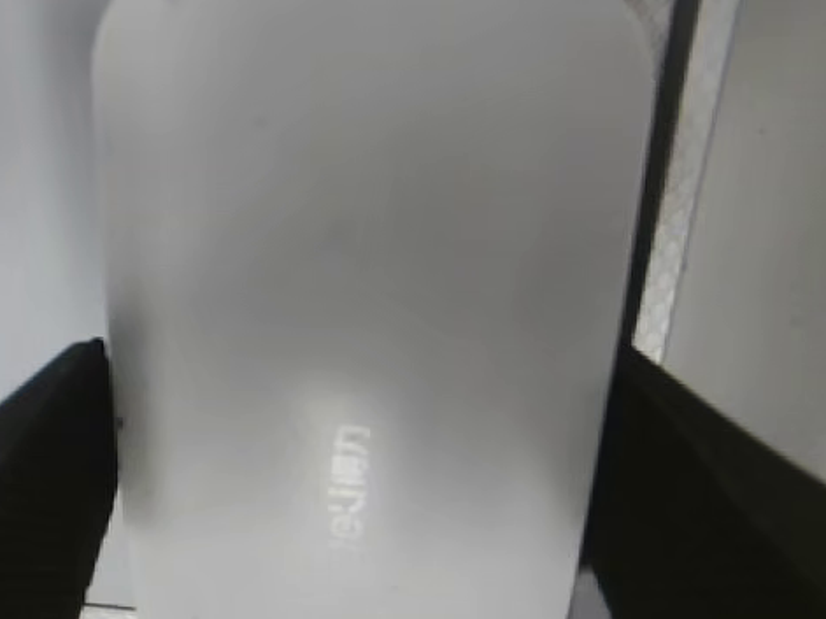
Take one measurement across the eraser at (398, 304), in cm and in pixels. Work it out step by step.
Actual size: about 6.0 cm
Edges: (107, 304), (621, 304)
Size in pixels = 621 - 107 = 514 px
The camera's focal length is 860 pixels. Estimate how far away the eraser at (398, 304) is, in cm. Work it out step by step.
Depth = focal length * actual size / size in pixels = 860 * 6.0 / 514 = 10.0 cm
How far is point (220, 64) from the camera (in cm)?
8.9
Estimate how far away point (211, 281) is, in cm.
9.6
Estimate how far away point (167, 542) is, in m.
0.108
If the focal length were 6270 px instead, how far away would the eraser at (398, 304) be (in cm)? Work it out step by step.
Depth = focal length * actual size / size in pixels = 6270 * 6.0 / 514 = 73.2 cm
